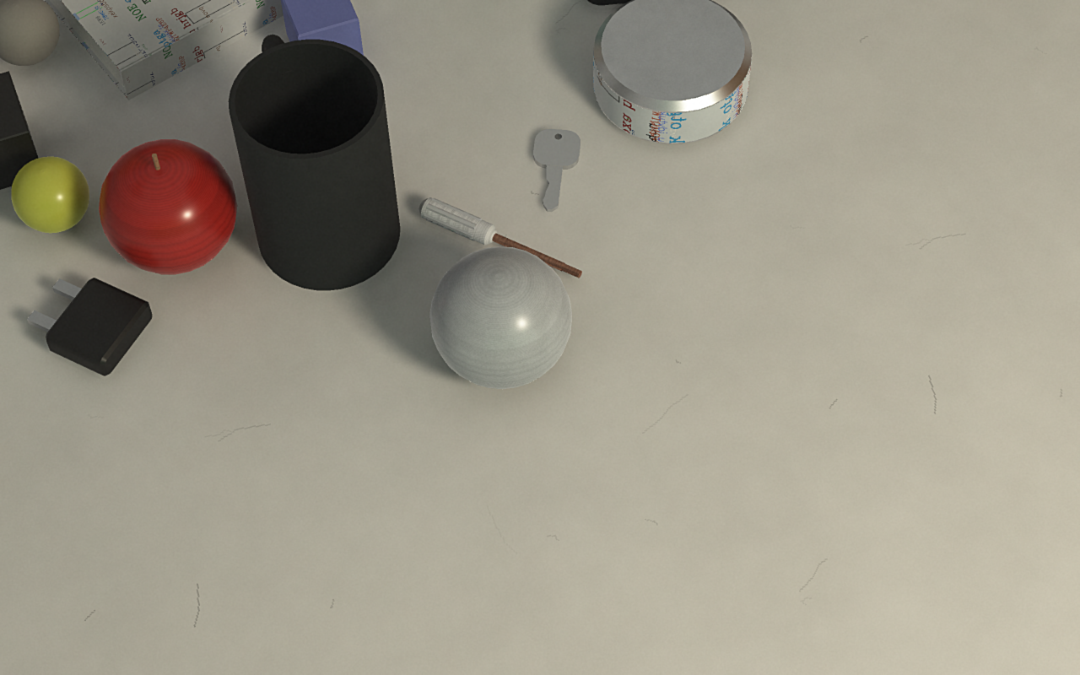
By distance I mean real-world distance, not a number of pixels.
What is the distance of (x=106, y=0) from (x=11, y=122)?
0.105 meters

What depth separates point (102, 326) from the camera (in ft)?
3.395

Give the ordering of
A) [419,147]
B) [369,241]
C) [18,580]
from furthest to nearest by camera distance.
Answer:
1. [419,147]
2. [369,241]
3. [18,580]

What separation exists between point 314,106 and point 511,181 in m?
0.116

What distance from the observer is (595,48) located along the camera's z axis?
111.0 centimetres

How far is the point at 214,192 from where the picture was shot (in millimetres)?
1034

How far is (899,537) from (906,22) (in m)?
0.327

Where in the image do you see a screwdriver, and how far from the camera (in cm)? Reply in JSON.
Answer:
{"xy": [479, 230], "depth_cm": 106.9}

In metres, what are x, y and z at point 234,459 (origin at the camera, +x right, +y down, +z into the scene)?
(-0.149, 0.060, 1.009)

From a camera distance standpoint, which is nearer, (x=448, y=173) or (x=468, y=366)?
(x=468, y=366)

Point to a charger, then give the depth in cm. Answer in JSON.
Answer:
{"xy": [94, 324], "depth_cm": 103.6}

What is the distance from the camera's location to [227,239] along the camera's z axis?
3.457 ft

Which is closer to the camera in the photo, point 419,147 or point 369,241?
point 369,241

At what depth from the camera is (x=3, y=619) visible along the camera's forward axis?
963 mm

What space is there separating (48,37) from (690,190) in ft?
1.184

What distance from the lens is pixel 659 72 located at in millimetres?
1096

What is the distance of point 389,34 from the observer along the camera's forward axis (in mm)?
1160

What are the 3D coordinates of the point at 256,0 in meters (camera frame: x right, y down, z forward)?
(-0.157, -0.187, 1.145)

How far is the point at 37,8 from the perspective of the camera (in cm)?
112.6
